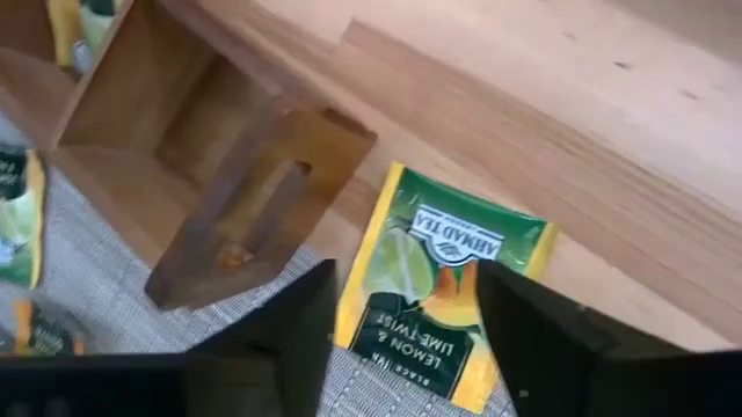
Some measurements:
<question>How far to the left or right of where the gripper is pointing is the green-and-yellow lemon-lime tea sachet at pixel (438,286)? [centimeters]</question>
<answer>right by 1.2 cm</answer>
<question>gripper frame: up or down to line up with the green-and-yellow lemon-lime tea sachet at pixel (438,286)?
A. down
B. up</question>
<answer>A.</answer>
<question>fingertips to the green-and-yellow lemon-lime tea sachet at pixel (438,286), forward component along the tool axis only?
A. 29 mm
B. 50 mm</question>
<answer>A.</answer>
